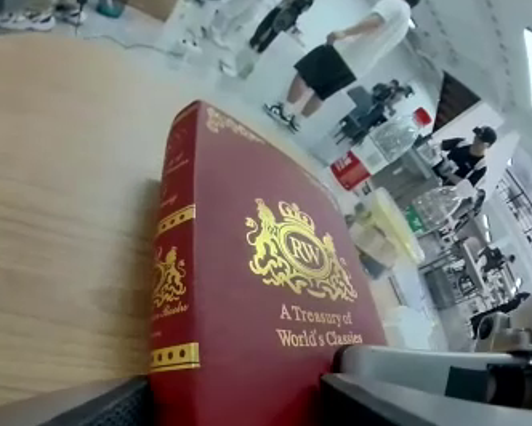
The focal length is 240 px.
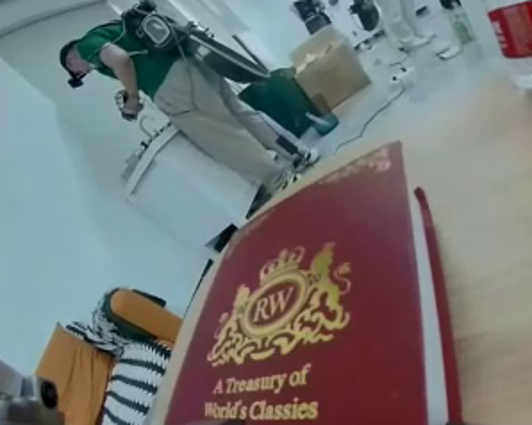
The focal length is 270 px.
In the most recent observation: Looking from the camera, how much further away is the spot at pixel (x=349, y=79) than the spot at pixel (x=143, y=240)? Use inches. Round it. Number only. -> 31
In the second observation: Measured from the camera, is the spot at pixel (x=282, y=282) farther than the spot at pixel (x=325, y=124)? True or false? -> False
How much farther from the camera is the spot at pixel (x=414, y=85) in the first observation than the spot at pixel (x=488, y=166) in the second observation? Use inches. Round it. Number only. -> 183
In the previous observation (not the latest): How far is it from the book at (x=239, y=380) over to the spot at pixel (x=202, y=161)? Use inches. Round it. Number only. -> 4
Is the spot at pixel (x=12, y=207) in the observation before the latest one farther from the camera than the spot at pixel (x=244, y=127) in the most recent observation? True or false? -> False
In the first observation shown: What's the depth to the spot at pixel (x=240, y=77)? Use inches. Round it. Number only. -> 91
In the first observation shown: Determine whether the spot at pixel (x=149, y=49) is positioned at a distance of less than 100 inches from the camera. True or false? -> True
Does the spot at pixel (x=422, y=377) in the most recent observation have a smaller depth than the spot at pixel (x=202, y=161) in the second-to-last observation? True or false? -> True
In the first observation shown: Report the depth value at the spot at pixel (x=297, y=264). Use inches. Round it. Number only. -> 5
